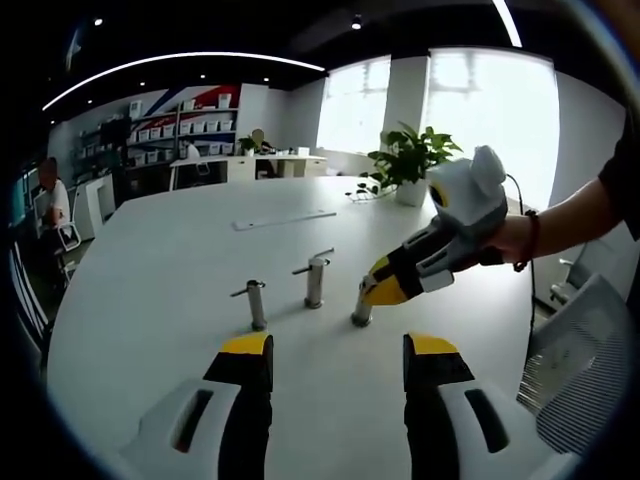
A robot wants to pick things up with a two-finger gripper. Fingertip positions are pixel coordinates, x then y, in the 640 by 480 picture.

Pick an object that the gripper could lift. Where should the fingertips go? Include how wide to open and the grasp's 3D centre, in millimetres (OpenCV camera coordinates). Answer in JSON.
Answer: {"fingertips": [[294, 275], [332, 292]], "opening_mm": 56, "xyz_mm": [-25, 50, 255]}

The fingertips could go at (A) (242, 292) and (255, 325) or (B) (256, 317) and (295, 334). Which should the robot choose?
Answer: A

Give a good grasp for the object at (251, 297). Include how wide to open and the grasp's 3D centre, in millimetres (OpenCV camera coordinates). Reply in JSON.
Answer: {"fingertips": [[240, 298], [274, 312]], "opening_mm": 45, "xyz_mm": [-82, 67, 210]}

